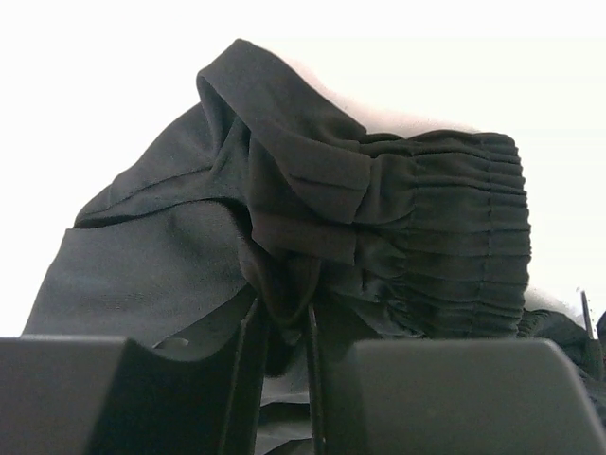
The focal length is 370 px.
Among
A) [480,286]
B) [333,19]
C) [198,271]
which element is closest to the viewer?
[333,19]

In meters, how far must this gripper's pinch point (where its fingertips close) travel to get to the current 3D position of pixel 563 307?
0.123

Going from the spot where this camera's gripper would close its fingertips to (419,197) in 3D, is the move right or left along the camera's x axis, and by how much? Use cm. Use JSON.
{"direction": "right", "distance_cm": 4.2}

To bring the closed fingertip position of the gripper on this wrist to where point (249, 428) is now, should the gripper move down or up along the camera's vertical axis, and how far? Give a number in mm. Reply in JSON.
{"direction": "down", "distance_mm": 30}

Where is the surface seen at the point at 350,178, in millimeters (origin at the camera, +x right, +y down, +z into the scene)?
(14, -16, 111)

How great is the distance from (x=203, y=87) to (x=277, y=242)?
0.050 m

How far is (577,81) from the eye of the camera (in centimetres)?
10.0

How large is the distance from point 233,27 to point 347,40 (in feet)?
0.096

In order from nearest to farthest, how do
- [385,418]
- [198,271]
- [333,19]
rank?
1. [385,418]
2. [333,19]
3. [198,271]

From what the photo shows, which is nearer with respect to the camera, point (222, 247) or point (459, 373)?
point (459, 373)

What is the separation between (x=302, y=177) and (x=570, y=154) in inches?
3.30

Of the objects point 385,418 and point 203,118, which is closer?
point 385,418

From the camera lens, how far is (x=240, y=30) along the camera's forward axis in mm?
94

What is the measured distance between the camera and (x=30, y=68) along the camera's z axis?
0.100 m

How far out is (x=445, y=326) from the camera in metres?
0.119

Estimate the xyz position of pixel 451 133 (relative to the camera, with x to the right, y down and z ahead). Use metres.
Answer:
(0.044, -0.030, 0.110)

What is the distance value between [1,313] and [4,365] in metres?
0.181

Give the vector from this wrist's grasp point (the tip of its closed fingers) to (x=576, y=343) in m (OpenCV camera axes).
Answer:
(0.127, 0.032, 0.012)

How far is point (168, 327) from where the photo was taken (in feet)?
0.465

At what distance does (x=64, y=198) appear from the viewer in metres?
0.128

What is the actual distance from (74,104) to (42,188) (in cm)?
3.7

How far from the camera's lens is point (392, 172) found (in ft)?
0.366

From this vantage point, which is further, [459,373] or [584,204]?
[584,204]

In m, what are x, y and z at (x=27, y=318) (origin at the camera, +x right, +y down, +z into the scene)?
(-0.121, 0.038, 0.161)

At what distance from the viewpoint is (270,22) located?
0.093m

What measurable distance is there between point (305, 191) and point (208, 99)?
0.039m

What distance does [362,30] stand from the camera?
93 millimetres
